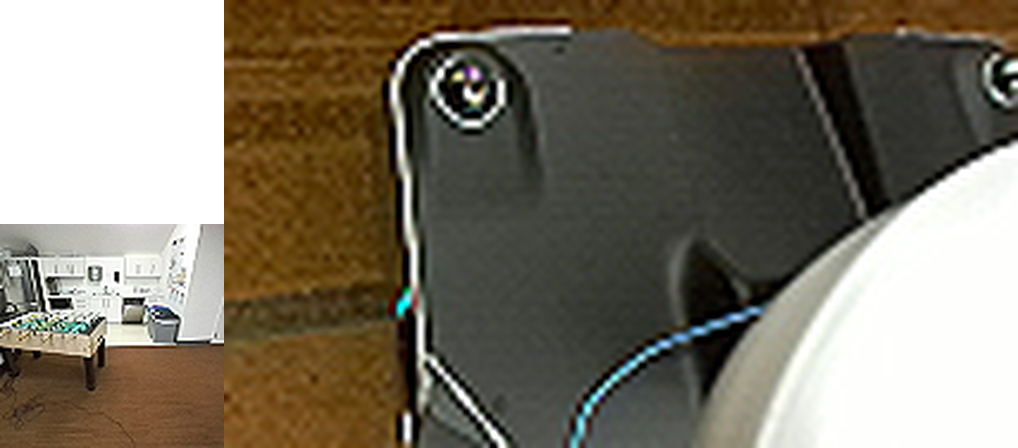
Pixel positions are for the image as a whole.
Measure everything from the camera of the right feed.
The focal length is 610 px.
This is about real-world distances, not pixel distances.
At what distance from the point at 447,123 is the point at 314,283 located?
1.084 ft

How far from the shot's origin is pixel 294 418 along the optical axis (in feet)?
2.04

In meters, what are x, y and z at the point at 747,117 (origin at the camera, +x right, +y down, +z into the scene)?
(0.114, -0.096, 0.564)

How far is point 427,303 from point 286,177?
1.249 ft

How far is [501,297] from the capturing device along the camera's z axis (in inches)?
16.49

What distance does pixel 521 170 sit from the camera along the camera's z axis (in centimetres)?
45.5

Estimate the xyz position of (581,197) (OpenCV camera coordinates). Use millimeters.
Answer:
(-31, -20, 465)

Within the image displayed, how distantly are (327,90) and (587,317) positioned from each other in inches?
18.38

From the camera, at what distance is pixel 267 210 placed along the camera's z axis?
0.65m

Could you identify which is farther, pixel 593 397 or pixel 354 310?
pixel 354 310

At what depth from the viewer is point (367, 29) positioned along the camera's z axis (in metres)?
0.72

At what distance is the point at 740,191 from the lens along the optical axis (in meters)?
0.53

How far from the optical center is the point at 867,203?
581 mm

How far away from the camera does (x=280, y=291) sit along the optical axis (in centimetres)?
64.0

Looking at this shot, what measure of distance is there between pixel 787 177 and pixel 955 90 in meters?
0.21

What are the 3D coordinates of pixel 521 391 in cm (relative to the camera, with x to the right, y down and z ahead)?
(-6.6, 11.0, 38.9)

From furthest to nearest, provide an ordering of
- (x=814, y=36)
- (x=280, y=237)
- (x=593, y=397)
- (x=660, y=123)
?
(x=814, y=36)
(x=280, y=237)
(x=660, y=123)
(x=593, y=397)

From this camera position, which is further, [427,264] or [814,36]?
[814,36]

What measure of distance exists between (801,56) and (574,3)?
340 millimetres

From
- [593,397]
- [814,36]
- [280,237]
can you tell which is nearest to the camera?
[593,397]

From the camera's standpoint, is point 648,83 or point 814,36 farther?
point 814,36

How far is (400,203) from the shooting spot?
42.4 cm

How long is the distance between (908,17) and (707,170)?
0.70 m
